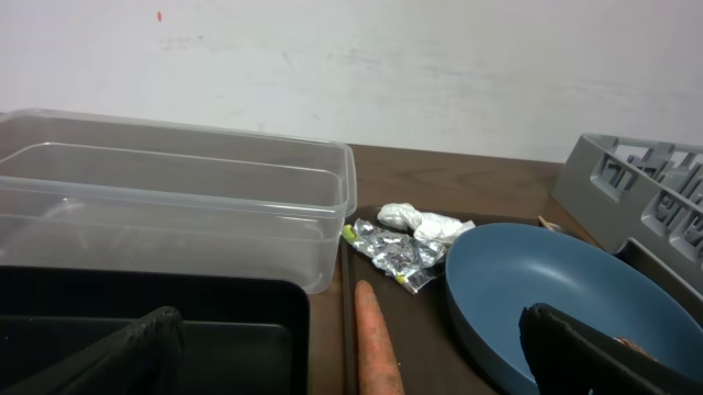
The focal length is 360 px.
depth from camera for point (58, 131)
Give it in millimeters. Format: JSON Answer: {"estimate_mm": 345}
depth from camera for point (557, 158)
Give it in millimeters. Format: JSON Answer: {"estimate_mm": 676}
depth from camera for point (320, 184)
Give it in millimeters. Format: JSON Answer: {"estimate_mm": 378}
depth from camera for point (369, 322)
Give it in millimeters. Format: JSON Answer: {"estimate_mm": 271}
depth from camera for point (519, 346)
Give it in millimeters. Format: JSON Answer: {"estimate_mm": 295}
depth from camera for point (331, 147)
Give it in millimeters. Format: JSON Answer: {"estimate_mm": 358}
